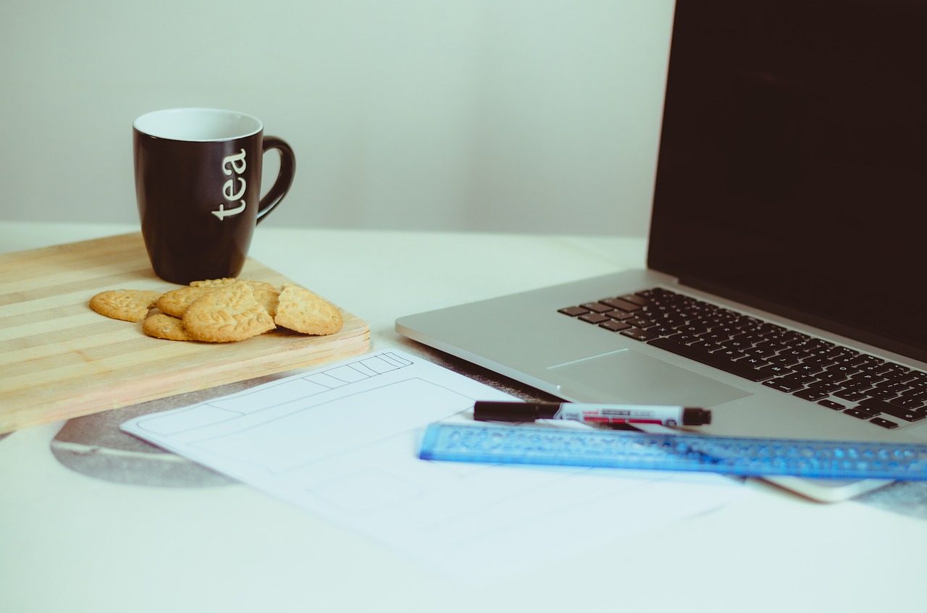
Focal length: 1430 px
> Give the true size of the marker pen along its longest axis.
12.7 centimeters
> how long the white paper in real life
31.1 centimeters
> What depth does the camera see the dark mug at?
90.6 centimeters
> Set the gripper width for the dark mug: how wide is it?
11.4 centimeters
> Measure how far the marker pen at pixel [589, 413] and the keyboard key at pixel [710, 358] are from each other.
12.0 centimeters
